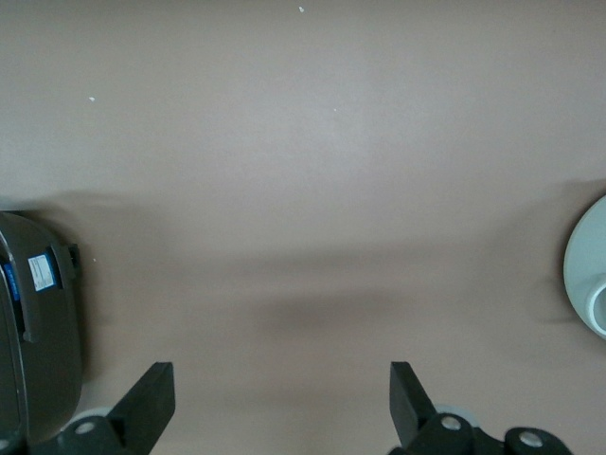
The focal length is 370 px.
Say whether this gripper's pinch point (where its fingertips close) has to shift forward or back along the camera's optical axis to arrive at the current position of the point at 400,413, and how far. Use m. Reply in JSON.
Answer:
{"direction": "back", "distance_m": 0.025}

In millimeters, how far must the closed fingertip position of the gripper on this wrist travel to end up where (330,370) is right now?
446

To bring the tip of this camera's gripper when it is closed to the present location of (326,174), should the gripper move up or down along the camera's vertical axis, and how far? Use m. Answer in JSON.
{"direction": "up", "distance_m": 0.145}

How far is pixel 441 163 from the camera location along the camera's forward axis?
526mm

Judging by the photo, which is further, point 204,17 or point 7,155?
point 7,155

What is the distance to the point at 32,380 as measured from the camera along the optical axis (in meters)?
0.466

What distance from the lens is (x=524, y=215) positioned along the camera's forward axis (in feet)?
1.737

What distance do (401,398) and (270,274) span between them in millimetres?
438

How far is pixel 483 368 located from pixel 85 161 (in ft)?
2.258

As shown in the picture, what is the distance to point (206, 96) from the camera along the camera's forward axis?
0.531 m

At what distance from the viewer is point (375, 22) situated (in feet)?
1.655

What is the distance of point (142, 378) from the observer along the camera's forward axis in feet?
0.465

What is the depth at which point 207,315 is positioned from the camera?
22.75 inches

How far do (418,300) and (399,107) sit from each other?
0.938 ft

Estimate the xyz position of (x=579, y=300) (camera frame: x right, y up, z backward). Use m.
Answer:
(0.354, -0.090, -0.471)

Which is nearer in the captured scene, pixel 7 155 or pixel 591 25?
pixel 591 25

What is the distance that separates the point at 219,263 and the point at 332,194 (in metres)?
0.203

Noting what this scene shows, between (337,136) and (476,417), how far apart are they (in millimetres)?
488

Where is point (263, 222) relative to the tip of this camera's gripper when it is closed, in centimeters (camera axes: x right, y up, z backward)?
(-5.3, 7.6, -38.8)

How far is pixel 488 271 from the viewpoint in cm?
54.4

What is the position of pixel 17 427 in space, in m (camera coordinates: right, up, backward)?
(-0.373, -0.254, -0.473)

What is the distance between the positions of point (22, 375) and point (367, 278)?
47.1cm

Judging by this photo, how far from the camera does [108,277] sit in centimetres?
57.9

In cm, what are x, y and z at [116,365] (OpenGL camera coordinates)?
(-31.1, -22.0, -59.9)
